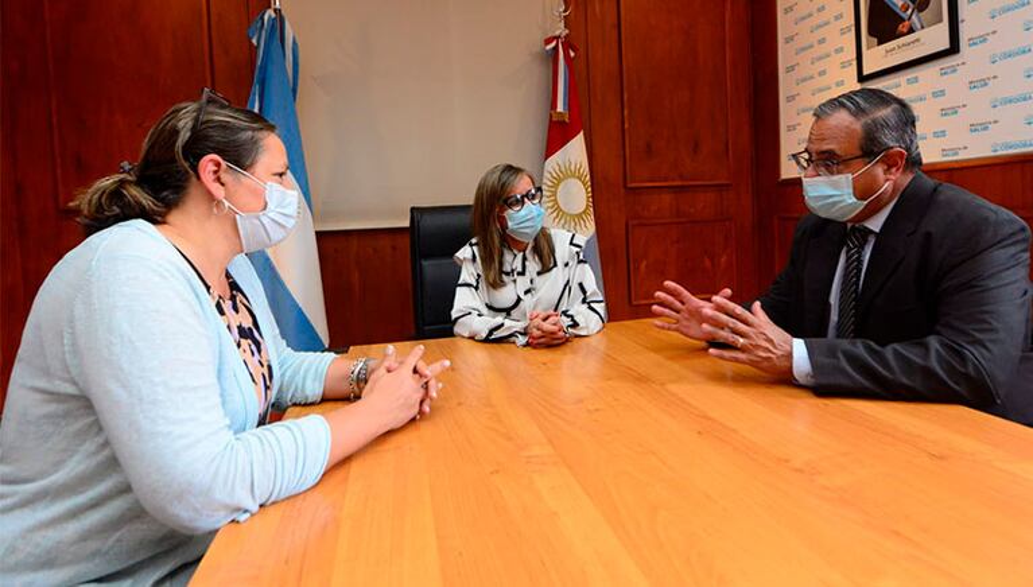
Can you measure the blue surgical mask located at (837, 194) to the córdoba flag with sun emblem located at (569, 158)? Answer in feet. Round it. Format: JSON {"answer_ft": 5}
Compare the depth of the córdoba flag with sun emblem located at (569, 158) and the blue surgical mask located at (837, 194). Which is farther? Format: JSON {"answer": "c\u00f3rdoba flag with sun emblem"}
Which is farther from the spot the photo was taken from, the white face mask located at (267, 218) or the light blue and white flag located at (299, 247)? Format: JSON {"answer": "light blue and white flag"}
